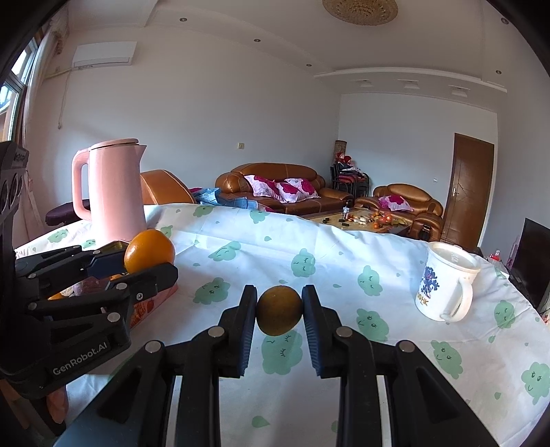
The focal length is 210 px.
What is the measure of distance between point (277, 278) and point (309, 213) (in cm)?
241.8

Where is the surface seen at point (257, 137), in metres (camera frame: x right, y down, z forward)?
(-0.305, -1.528, 2.993)

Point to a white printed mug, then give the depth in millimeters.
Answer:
(447, 287), 212 millimeters

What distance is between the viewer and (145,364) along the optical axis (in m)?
0.051

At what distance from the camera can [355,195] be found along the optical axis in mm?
3820

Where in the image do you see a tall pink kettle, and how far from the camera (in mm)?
(115, 192), 324 mm

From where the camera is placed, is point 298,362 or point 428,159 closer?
point 298,362

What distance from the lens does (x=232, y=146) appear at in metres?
2.746

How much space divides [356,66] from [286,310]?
420.6cm

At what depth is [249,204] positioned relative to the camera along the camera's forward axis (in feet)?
5.501

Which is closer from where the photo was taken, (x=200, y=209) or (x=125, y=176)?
(x=125, y=176)

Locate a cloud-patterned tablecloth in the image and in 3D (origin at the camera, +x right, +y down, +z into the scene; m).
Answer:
[309,240], at (0.059, 0.007, 0.393)

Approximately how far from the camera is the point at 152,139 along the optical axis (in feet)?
6.465

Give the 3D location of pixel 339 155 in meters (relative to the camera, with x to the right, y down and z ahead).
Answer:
(1.327, -1.747, 4.148)

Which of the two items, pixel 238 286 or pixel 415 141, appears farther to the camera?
pixel 415 141

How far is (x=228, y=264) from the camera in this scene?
14.00 inches

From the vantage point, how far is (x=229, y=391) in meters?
0.143

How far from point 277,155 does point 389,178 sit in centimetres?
226.3

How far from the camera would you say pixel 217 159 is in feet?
8.736

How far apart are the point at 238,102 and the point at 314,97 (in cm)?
180.6
